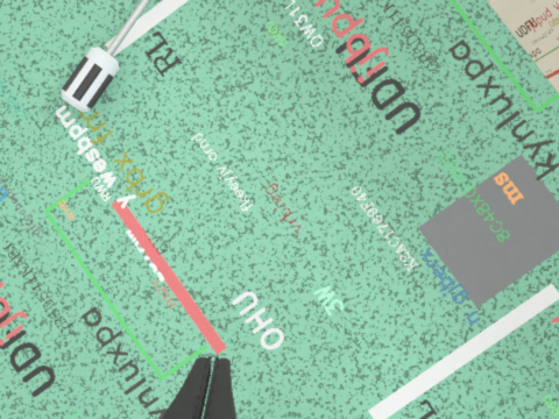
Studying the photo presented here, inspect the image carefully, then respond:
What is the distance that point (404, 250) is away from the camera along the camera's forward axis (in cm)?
31.9

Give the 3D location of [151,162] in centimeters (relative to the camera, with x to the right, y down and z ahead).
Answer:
(-8.7, -3.2, 31.9)

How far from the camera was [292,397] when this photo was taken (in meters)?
0.32

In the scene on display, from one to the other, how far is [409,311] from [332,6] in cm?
20.9

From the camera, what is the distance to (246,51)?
0.32m

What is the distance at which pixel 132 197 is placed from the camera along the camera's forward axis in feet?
1.05

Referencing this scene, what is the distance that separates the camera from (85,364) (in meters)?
0.32

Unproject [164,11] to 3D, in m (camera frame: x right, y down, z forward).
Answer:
(-0.078, -0.136, 0.321)

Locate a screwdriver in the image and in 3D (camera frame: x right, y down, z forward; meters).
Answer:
[97,69], at (-0.117, -0.090, 0.298)

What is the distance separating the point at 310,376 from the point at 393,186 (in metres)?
0.14

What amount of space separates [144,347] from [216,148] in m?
0.14

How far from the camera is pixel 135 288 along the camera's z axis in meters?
0.32

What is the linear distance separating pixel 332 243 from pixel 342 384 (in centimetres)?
9.3

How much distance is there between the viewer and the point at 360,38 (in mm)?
321

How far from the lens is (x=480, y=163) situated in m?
0.32
